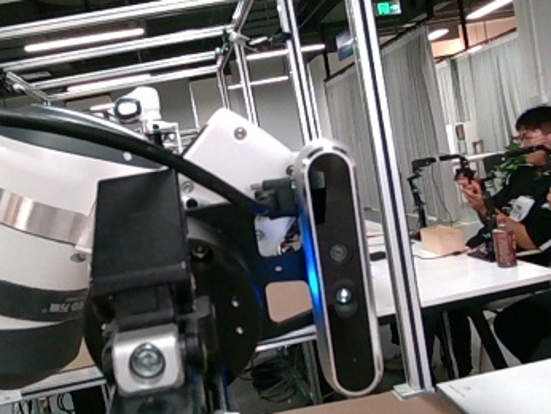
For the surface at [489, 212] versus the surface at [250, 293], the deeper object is the surface at [489, 212].
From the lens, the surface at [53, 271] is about 28.6 cm away.
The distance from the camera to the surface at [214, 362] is 21.9 cm.
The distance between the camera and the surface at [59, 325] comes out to 30.6 cm.
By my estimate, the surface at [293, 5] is 188.2 cm from the camera.
